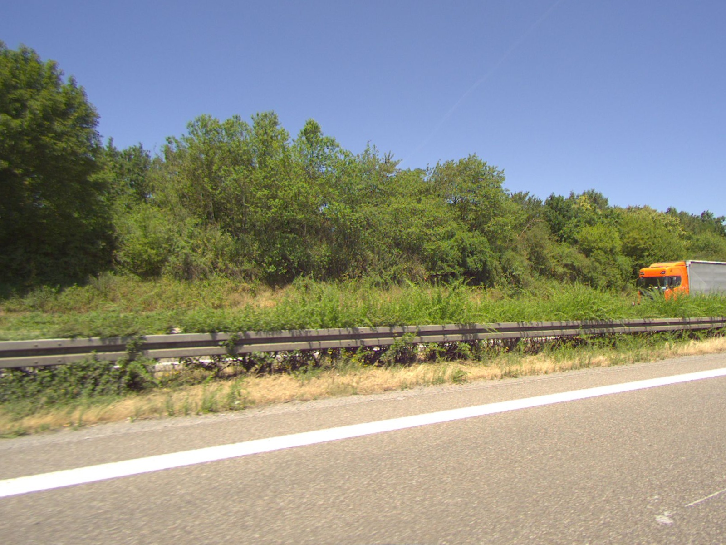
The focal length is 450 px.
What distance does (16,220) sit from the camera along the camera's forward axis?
918 inches

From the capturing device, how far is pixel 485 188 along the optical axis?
39559 mm

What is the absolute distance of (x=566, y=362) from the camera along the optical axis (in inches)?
321

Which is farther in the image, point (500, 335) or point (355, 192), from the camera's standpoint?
point (355, 192)

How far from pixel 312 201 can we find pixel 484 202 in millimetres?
17384

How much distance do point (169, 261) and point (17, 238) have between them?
7.07m

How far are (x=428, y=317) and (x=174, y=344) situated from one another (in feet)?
13.3

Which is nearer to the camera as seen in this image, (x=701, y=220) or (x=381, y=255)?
(x=381, y=255)

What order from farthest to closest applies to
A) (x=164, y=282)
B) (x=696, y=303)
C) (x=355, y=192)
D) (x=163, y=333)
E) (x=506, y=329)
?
1. (x=355, y=192)
2. (x=164, y=282)
3. (x=696, y=303)
4. (x=506, y=329)
5. (x=163, y=333)

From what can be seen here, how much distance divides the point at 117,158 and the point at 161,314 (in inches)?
1648

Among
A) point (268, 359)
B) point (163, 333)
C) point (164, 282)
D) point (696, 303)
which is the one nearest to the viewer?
point (163, 333)

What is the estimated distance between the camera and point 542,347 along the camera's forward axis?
8.53 m

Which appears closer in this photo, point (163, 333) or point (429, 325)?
point (163, 333)

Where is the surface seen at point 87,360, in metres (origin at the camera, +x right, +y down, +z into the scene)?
(-3.36, 1.04, 5.73)

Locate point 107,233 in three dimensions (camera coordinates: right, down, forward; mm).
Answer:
(-14830, -2164, 27190)

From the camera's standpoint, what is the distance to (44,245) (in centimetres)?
2440

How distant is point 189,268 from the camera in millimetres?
28321

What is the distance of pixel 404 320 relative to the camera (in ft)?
25.6

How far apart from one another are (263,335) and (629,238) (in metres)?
51.2

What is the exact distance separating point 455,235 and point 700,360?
28469mm

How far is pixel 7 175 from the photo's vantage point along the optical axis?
75.3ft

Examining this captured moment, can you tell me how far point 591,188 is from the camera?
67.9 metres

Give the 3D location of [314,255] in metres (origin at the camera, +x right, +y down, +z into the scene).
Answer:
(-3.25, -1.13, 31.01)
